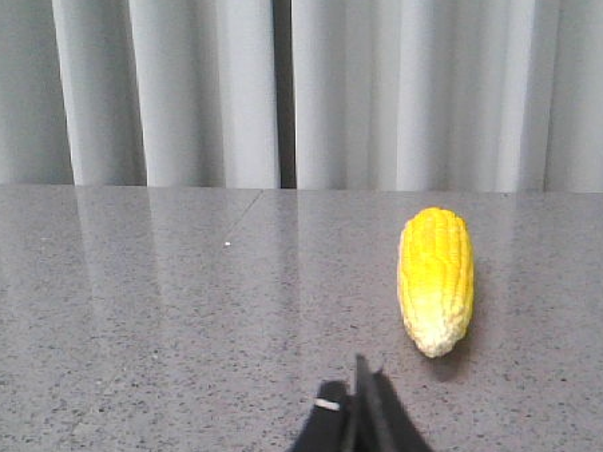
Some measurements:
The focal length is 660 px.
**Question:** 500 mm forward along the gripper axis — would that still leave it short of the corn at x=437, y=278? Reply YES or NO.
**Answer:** NO

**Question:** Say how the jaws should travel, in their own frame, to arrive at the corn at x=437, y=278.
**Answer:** Right by 48 mm, then down by 79 mm, then forward by 253 mm

